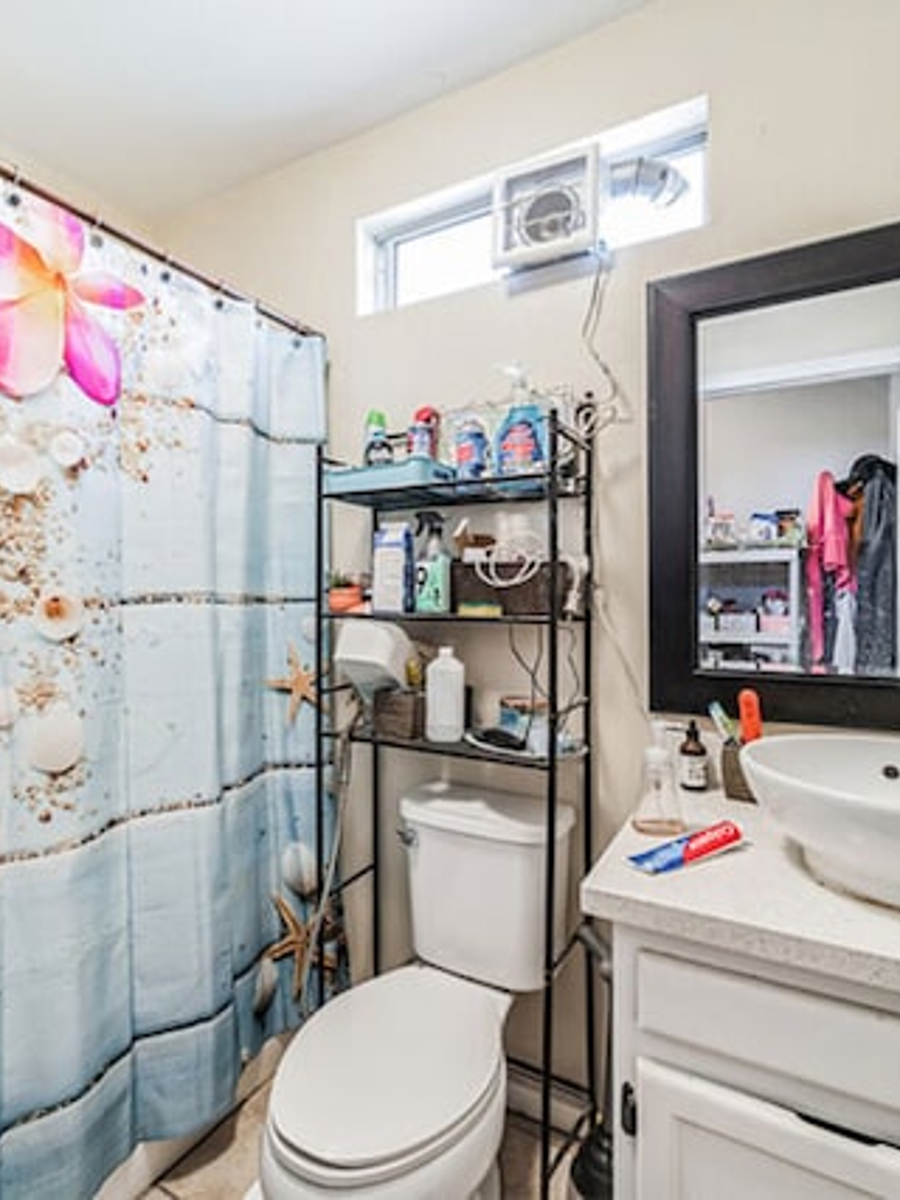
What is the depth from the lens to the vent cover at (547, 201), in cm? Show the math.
Opposite edges: (597, 148), (499, 268)
Actual span across the view ≈ 34.8 cm
Span in pixels = sqrt((597 - 499)^2 + (268 - 148)^2) = 155 px
Focal length ≈ 630 px
Depth = focal length * actual span / span in pixels = 630 * 34.8 / 155 = 141.4 cm
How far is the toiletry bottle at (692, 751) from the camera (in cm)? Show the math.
Opposite edges: (689, 720), (698, 791)
Actual span across the view ≈ 14.4 cm
Span in pixels = sqrt((698 - 689)^2 + (791 - 720)^2) = 72 px
Depth = focal length * actual span / span in pixels = 630 * 14.4 / 72 = 126.0 cm
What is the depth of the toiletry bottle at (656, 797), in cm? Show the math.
Opposite edges: (662, 746), (645, 834)
Actual span across the view ≈ 15.9 cm
Span in pixels = sqrt((662 - 645)^2 + (834 - 746)^2) = 90 px
Depth = focal length * actual span / span in pixels = 630 * 15.9 / 90 = 111.3 cm
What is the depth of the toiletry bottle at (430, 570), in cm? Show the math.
Opposite edges: (433, 512), (432, 615)
Actual span across the view ≈ 23.7 cm
Span in pixels = sqrt((433 - 432)^2 + (615 - 512)^2) = 103 px
Depth = focal length * actual span / span in pixels = 630 * 23.7 / 103 = 145.0 cm
